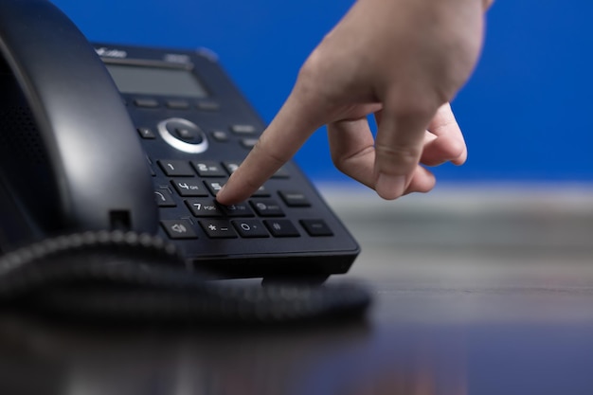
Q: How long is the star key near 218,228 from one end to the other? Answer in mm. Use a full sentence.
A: The physical length of the star key near 218,228 comes to roughly 16 mm.
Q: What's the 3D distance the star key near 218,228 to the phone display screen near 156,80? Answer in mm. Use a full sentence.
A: The star key near 218,228 and the phone display screen near 156,80 are 142 mm apart.
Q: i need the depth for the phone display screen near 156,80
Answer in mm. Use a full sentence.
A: In camera coordinates, the phone display screen near 156,80 has a depth of 618 mm.
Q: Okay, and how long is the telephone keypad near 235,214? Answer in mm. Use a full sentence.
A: Tip to tip, the telephone keypad near 235,214 measures about 77 mm.
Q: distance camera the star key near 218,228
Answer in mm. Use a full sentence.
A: Seen from the camera, the star key near 218,228 lies at a depth of 503 mm.
